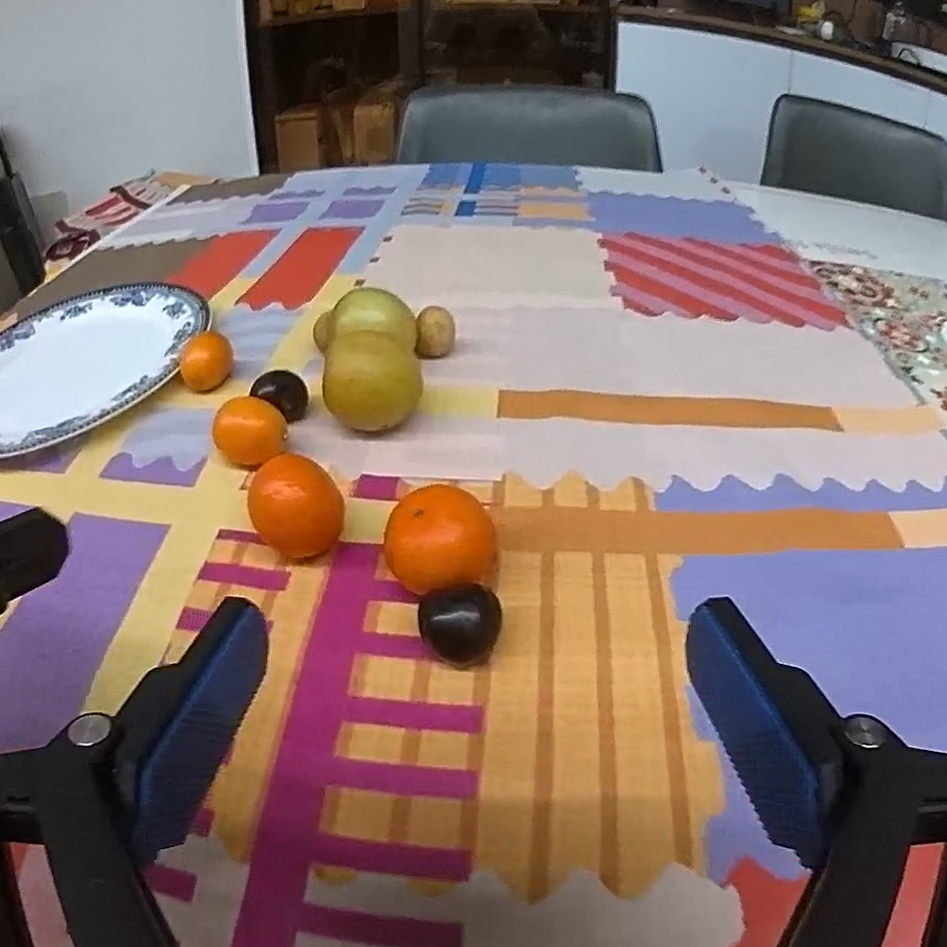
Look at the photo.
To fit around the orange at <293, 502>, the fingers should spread 4.0 cm.
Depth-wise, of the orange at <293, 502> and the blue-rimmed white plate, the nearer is the orange.
